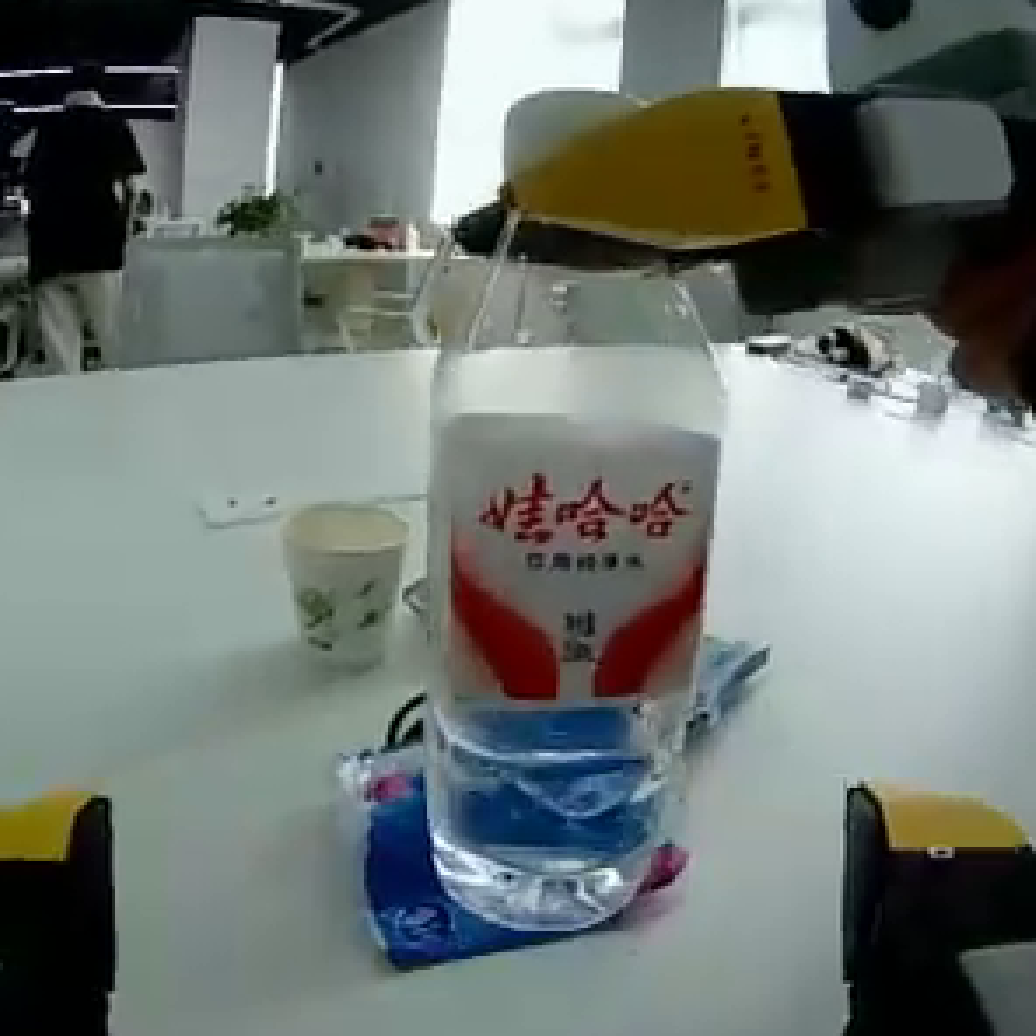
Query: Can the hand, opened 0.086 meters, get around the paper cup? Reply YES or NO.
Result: YES
